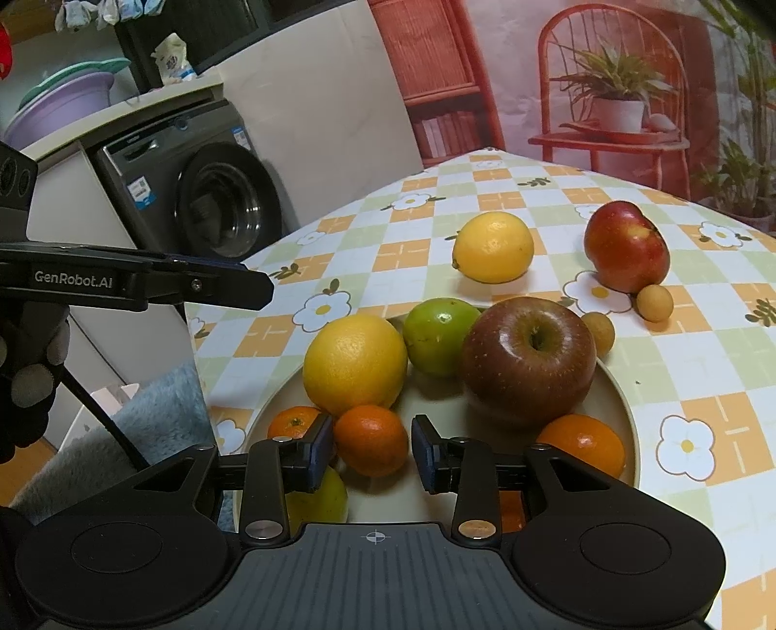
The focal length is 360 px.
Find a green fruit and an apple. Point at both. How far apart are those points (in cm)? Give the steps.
Green fruit: at (437, 324), depth ≈ 19.0 cm
Apple: at (626, 248), depth ≈ 18.6 cm
Gap across the image ≈ 13.9 cm
Depth gap = 19.0 - 18.6 = 0.4 cm
Straight-line distance = sqrt(gap across the image^2 + depth gap^2) = sqrt(13.9^2 + 0.4^2) = 13.9 cm
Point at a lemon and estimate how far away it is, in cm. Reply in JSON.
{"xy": [494, 245], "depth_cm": 23.9}
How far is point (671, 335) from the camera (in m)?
0.177
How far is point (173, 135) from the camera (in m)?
0.823
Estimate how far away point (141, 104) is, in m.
0.704
